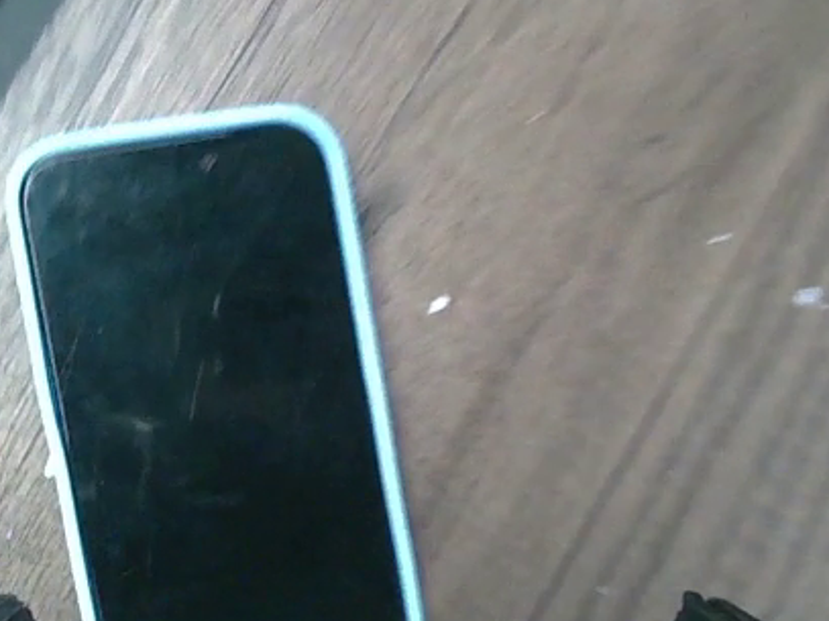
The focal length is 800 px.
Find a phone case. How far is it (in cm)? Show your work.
Position in the image: (196, 125)
Endpoints: (54, 475), (389, 418)
Size in the image = sqrt((389 - 54)**2 + (475 - 418)**2) = 340 px
Actual size ~ 7.8 cm
Distance from the camera = focal length * actual size / size in the image = 800 * 7.8 / 340 = 18.4 cm
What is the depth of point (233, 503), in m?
0.183
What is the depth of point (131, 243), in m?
0.179
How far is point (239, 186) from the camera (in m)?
0.183
